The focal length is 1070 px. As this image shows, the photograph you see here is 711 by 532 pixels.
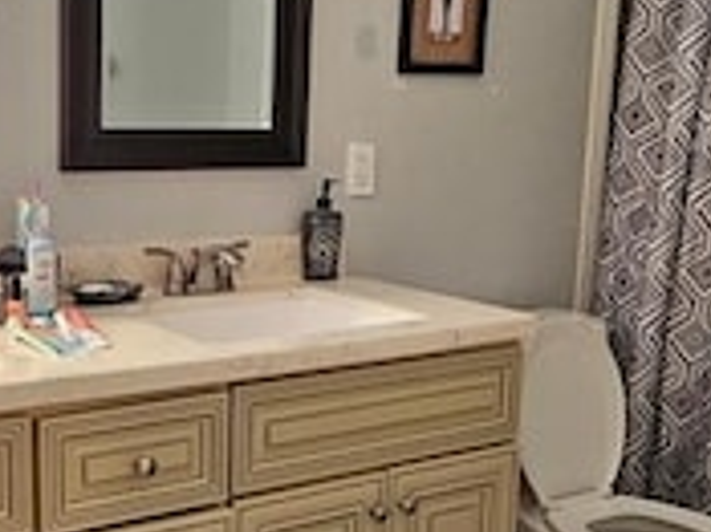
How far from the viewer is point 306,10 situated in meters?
2.15

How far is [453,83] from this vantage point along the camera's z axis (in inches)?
95.8

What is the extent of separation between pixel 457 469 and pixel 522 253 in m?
0.86

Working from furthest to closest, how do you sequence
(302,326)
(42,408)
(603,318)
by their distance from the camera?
(603,318)
(302,326)
(42,408)

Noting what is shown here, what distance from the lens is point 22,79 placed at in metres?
1.83

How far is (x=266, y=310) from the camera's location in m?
2.07

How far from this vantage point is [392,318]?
197 cm

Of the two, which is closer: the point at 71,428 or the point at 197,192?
the point at 71,428

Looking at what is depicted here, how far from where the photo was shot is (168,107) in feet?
6.61

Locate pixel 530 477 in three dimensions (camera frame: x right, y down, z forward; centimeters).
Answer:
(35, 44, 232)

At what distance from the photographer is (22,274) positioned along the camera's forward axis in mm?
1714

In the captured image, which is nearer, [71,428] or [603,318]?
[71,428]

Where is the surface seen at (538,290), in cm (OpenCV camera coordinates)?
(42, 6, 269)

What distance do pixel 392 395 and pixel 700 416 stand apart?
1.06m

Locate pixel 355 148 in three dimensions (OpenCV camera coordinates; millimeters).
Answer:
(-16, -247, 2294)

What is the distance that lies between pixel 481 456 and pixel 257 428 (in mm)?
487

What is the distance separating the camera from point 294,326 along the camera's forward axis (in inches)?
81.8

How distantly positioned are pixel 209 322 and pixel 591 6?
4.19 ft

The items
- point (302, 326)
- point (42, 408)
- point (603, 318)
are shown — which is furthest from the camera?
point (603, 318)

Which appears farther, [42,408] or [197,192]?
[197,192]

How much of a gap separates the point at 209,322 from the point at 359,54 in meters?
0.68

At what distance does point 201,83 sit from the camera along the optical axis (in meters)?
2.06

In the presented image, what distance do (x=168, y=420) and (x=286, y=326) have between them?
1.87ft
